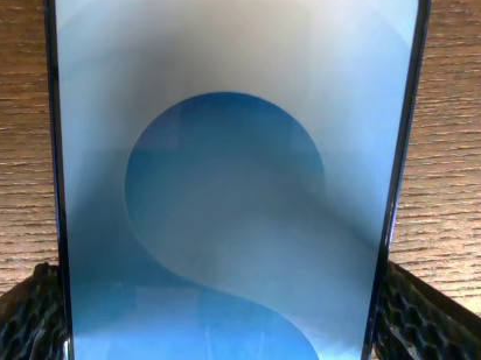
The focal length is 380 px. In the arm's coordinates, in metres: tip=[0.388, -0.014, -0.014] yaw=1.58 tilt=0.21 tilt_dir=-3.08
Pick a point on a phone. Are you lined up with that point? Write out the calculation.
Phone: at (236, 50)
Spot straight below the gripper: (218, 285)
Error right in the image ≈ 0.004 m
Error up in the image ≈ 0.057 m
Image right, in the arm's axes = (cos(yaw), sin(yaw)) = (cos(1.58), sin(1.58)) = (-0.009, 1.000)
Image up, in the arm's axes = (-sin(yaw), cos(yaw)) = (-1.000, -0.009)
Move = error right × image right + error up × image up = 0.004 × (-0.009, 1.000) + 0.057 × (-1.000, -0.009) = (-0.057, 0.003) m
Goal = tip + move = (0.388, -0.014) + (-0.057, 0.003) = (0.331, -0.011) m
Length of the move = √((-0.057)² + 0.003²) = 0.057 m
Lined up (within 0.02 m)? 0.057 ≥ 0.02, so no
